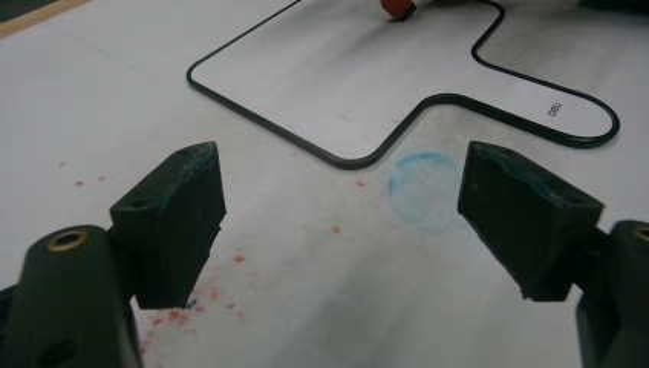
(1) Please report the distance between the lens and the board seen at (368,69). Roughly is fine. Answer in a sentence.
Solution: Its depth is about 0.22 meters.
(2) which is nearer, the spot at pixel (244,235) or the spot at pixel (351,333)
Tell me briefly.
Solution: the spot at pixel (351,333)
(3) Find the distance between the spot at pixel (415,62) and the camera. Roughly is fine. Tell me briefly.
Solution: Depth: 0.22 meters.
